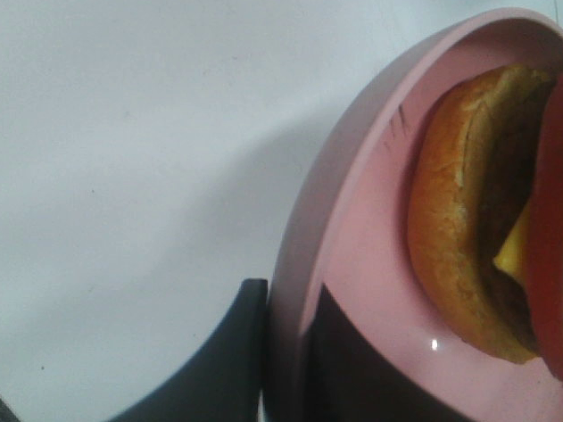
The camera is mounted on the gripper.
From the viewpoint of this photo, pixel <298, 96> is 30 centimetres away.
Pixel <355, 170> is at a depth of 9 centimetres.
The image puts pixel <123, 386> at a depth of 26 centimetres.
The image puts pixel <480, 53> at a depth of 14 centimetres.
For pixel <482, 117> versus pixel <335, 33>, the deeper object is pixel <335, 33>.
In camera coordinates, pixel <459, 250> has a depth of 12 centimetres.
